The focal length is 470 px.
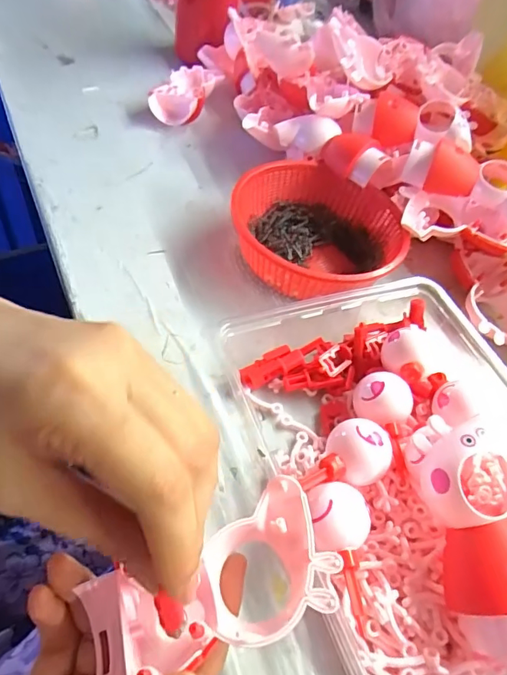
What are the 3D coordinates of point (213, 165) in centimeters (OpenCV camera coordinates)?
(-3.8, -16.8, 46.4)

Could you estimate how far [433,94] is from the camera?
404 millimetres

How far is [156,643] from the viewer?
0.640ft

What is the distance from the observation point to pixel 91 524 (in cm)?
16.0

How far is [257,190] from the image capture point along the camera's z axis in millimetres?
393

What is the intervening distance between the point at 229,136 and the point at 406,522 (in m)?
0.413

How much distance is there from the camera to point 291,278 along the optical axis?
1.085 ft

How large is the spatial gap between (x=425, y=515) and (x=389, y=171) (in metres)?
0.286

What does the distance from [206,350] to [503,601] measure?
0.213 m

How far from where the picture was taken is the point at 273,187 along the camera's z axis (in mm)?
404

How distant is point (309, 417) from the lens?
303mm

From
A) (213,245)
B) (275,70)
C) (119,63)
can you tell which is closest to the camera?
(213,245)

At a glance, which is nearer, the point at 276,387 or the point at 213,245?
the point at 276,387

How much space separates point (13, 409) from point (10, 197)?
115.2cm

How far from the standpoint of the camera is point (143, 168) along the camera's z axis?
1.421ft

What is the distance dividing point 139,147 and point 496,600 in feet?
1.447

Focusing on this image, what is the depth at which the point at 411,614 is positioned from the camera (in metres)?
0.219

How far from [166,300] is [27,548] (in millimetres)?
285

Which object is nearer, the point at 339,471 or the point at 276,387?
the point at 339,471

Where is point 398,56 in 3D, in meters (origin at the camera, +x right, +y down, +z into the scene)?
(0.132, -0.256, 0.423)

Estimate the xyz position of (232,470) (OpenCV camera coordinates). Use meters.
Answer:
(-0.012, 0.076, 0.272)

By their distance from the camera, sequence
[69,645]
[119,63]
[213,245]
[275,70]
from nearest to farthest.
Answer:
[69,645], [213,245], [275,70], [119,63]

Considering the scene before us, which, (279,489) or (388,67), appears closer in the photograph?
(279,489)
